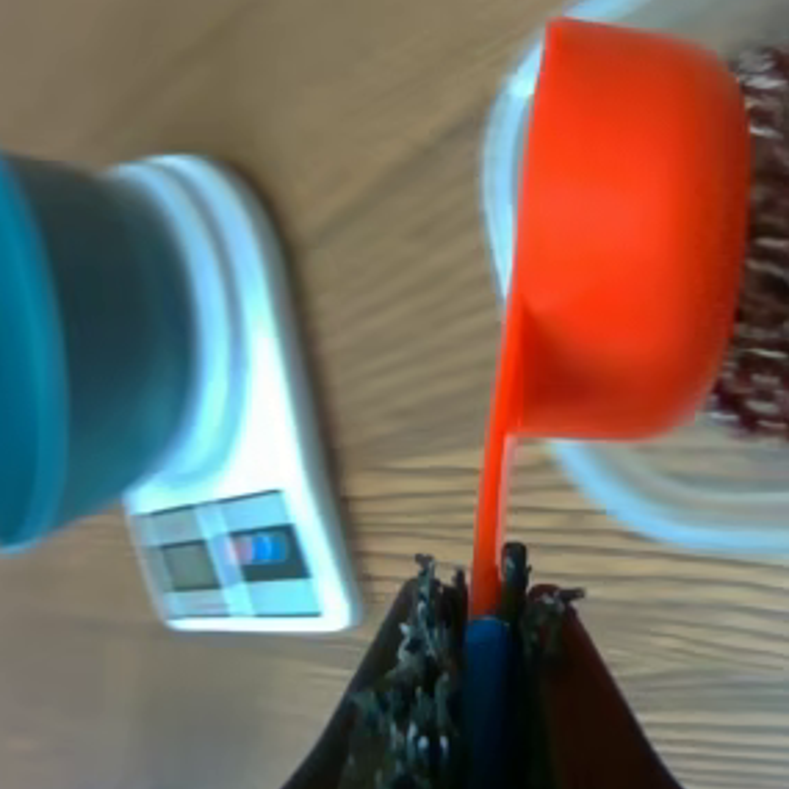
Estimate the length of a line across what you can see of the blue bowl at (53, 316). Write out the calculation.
Physical span ≈ 13.9 cm
Edge pixels: (53, 164), (53, 530)
Span in the image = 530 − 164 = 366 px
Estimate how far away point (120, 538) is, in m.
0.53
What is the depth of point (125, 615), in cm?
52.9
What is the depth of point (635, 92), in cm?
11.8
